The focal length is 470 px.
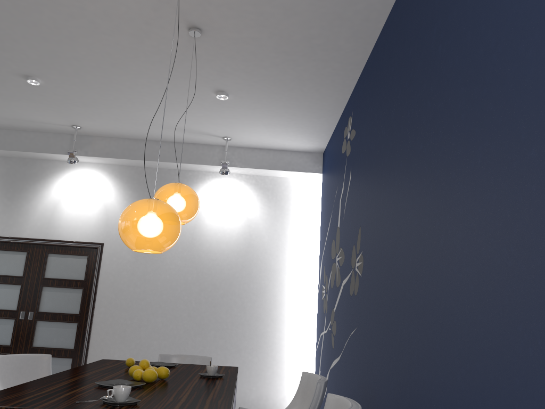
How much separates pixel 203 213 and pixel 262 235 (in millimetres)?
889

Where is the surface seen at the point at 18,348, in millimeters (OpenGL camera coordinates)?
(-3333, -1881, -6189)

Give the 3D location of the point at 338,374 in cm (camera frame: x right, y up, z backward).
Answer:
(63, -164, -456)

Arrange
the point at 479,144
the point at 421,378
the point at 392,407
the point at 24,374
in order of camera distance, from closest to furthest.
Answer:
the point at 479,144 → the point at 421,378 → the point at 392,407 → the point at 24,374

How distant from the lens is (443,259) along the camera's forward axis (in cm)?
227

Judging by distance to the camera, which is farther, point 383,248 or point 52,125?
point 52,125

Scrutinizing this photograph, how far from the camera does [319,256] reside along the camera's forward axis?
6.33 m

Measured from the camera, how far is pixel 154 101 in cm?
536

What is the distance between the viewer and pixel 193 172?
22.4 feet

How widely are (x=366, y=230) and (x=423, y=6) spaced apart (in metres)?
1.72

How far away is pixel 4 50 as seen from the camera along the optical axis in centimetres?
446

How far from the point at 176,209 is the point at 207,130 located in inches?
112

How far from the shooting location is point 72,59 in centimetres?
456

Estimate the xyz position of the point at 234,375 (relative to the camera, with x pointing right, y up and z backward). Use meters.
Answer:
(-0.27, -1.23, -3.40)

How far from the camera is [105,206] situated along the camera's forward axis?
21.8ft

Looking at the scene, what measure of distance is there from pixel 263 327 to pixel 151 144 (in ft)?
9.70

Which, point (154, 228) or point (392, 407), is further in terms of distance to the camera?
point (392, 407)

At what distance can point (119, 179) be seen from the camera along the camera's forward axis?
6758mm

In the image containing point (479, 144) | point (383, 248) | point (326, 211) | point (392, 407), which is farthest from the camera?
point (326, 211)

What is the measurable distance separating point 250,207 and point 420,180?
4.27 m

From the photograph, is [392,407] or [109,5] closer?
[392,407]

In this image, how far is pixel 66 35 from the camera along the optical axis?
4.16 meters

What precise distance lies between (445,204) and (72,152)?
17.0 ft
